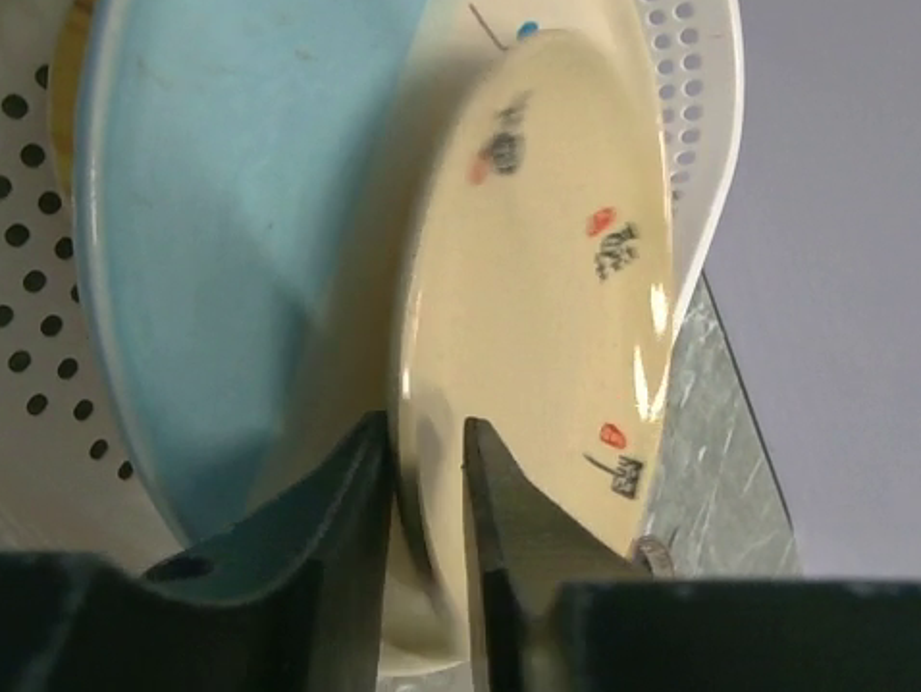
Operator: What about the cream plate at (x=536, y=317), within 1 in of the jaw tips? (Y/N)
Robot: N
